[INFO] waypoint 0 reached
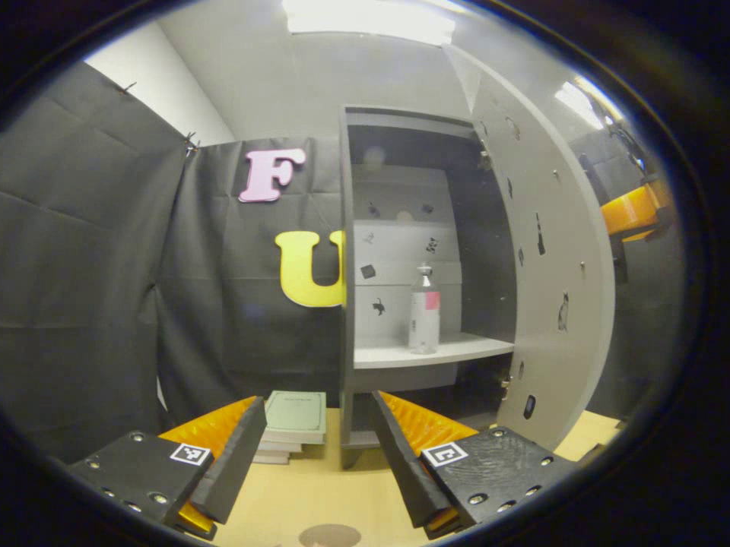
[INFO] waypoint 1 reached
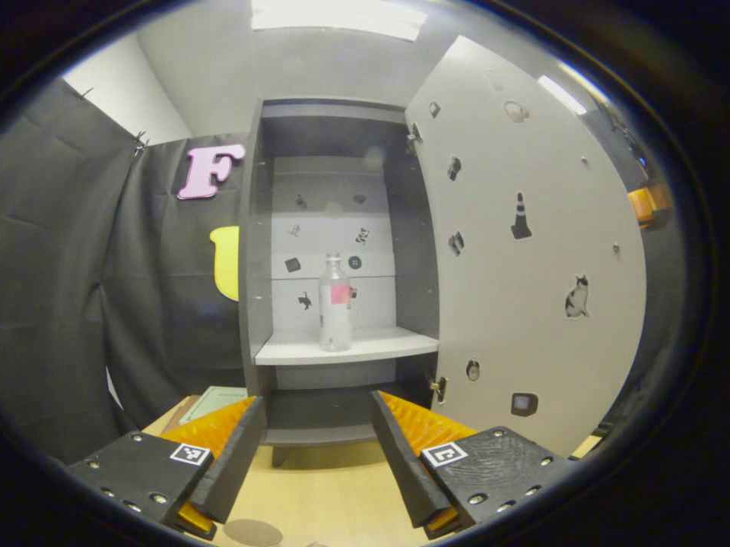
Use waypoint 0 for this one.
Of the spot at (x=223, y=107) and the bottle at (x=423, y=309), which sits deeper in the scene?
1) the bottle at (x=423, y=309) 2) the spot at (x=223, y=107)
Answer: 2
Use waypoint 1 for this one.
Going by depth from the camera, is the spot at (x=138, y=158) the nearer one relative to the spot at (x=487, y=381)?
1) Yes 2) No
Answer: 2
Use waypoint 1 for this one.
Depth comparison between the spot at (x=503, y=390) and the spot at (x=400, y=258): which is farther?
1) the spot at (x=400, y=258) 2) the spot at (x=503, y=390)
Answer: 1
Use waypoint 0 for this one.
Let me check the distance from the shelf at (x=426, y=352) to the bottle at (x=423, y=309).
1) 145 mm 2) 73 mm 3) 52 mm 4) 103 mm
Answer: 4
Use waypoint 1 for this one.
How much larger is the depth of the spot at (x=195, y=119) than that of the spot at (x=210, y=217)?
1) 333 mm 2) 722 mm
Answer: 2
